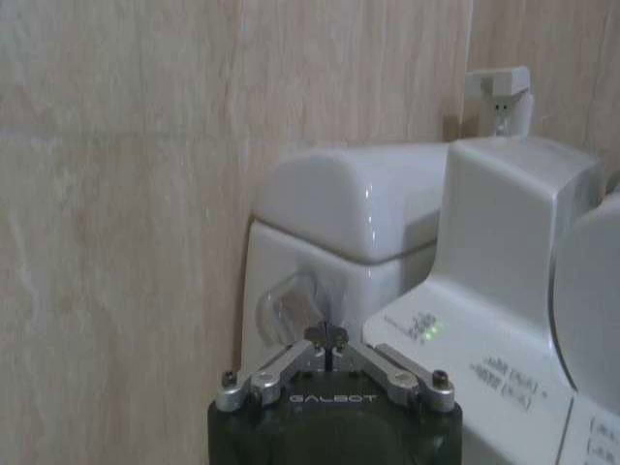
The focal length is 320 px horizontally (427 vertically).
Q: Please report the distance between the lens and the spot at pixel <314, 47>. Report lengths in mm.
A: 372
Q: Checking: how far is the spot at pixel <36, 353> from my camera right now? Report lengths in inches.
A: 8.5
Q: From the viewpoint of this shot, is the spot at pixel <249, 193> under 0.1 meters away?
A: no
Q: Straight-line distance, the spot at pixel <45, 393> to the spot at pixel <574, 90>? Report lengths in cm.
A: 90.3
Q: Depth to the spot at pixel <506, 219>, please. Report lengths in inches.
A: 7.9
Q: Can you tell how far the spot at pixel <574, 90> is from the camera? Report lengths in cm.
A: 64.3
